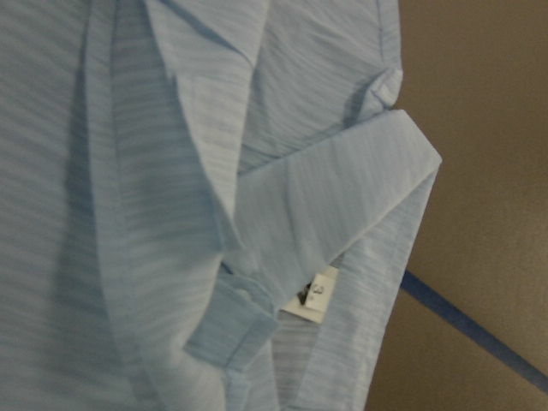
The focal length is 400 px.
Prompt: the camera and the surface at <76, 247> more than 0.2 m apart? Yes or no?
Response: no

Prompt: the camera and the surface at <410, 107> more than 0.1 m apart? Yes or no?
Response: yes

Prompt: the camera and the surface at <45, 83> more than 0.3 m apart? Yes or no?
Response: no

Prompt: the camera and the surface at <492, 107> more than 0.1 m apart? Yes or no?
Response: yes

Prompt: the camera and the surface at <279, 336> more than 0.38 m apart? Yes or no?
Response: no

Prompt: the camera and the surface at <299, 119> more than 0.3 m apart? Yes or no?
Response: no

